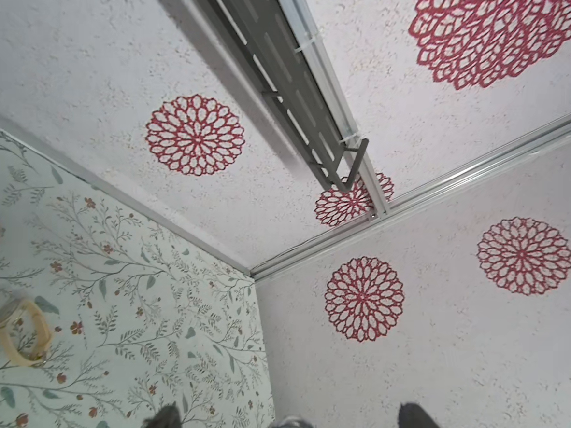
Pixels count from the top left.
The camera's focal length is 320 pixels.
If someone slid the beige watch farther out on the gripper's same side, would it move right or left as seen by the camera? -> left
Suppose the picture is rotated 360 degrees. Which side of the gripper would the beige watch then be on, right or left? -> left
